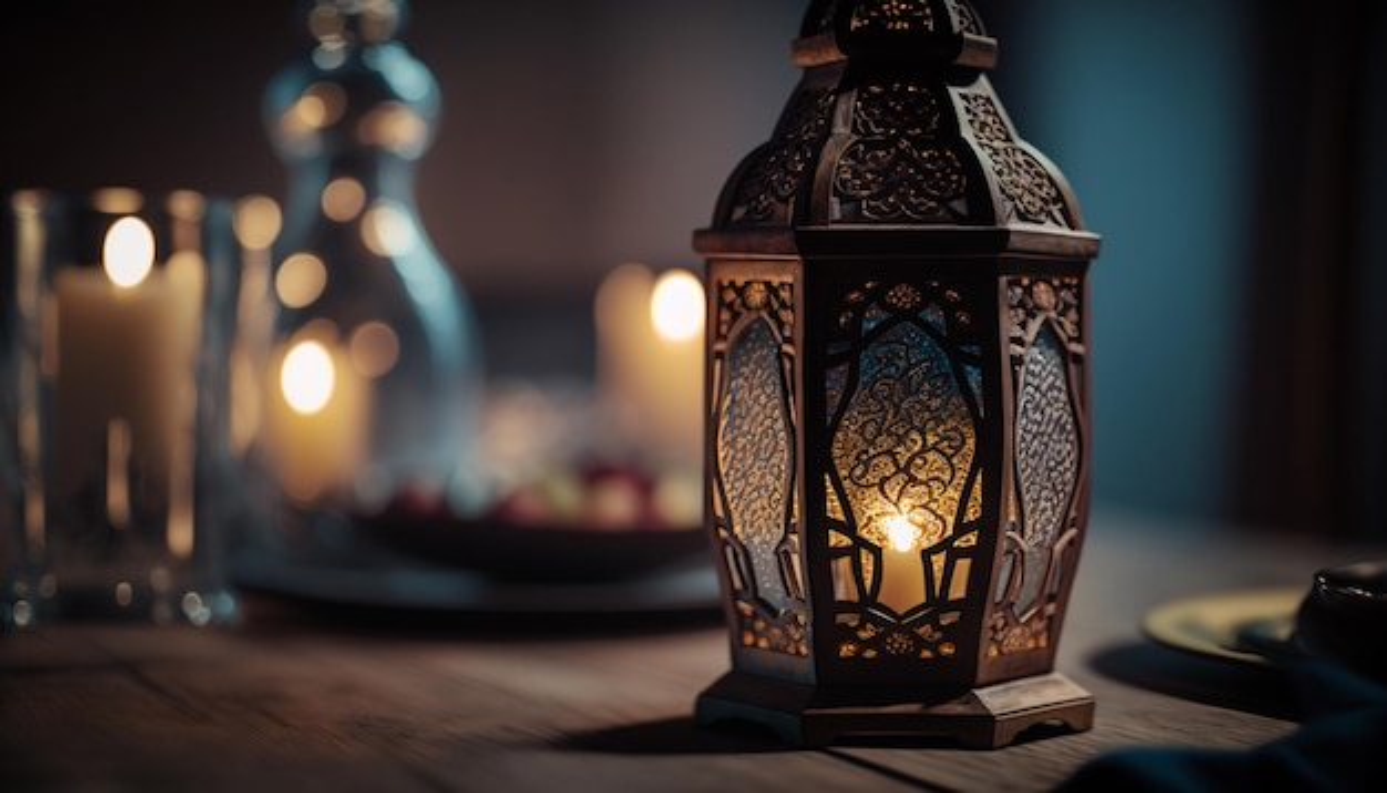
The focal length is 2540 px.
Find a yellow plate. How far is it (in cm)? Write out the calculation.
Location: (1228, 623)
Edge pixels: (1142, 627), (1295, 619)
Size in pixels = √((1295 − 1142)² + (627 − 619)²) = 153 px
Real size ≈ 6.2 cm
Depth = focal length × real size / size in pixels = 2540 × 6.2 / 153 = 102.9 cm
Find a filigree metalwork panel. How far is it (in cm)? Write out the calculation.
Location: (905, 468)
Edge pixels: (900, 654), (909, 286)
Size in pixels = √((909 − 900)² + (654 − 286)²) = 368 px
Real size ≈ 12.2 cm
Depth = focal length × real size / size in pixels = 2540 × 12.2 / 368 = 84.2 cm
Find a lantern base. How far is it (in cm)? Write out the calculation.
Location: (898, 716)
Edge pixels: (694, 712), (1093, 712)
Size in pixels = 1093 − 694 = 399 px
Real size ≈ 13.3 cm
Depth = focal length × real size / size in pixels = 2540 × 13.3 / 399 = 84.7 cm
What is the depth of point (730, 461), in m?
0.89
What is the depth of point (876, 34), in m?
0.88
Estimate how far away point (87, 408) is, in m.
1.11
